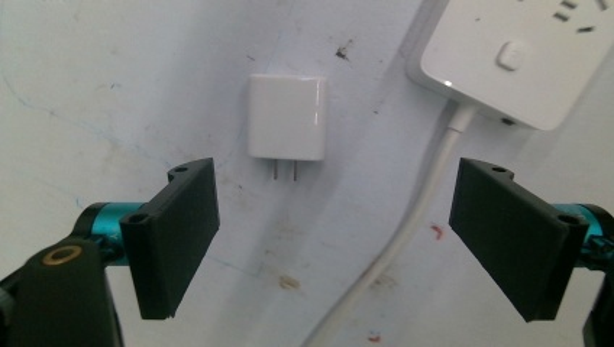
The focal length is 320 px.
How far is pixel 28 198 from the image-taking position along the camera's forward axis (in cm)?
23.2

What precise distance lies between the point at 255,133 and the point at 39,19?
168mm

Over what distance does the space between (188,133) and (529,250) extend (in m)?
0.199

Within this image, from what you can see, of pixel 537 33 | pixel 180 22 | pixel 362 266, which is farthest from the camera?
pixel 362 266

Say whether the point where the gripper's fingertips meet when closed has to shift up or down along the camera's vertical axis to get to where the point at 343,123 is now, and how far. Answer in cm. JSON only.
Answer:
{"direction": "up", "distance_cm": 3.5}

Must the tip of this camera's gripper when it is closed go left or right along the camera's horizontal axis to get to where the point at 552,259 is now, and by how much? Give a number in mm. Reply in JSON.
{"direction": "right", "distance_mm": 44}

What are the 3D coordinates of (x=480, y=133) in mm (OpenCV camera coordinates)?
(111, -26, 202)

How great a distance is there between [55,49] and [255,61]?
13.6 cm

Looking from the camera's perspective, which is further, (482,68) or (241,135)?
(241,135)

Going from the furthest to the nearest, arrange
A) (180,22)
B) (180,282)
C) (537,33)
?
(180,22)
(537,33)
(180,282)

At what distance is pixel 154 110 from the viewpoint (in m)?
0.213

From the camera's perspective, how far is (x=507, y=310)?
225mm

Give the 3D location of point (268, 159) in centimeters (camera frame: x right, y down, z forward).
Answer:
(-2.6, -1.0, 21.4)

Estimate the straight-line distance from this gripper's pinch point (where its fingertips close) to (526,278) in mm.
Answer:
61

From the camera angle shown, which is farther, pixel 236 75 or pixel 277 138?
pixel 236 75

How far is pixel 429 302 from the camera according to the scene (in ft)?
0.748

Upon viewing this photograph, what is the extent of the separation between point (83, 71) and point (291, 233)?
0.180 m

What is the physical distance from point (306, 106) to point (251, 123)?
1.31 inches

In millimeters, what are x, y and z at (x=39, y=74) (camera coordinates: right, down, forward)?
(-183, -68, 213)

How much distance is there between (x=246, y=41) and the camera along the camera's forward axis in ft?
0.657

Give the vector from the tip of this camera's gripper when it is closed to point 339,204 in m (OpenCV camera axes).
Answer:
(0.012, 0.019, 0.105)

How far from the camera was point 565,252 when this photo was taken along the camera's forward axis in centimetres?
6.7

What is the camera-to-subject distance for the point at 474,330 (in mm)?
230

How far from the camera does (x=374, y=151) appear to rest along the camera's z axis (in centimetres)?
20.8

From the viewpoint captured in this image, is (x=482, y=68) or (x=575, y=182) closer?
(x=482, y=68)

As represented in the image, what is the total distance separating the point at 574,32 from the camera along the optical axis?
16.1cm

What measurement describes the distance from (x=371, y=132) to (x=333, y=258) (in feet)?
0.304
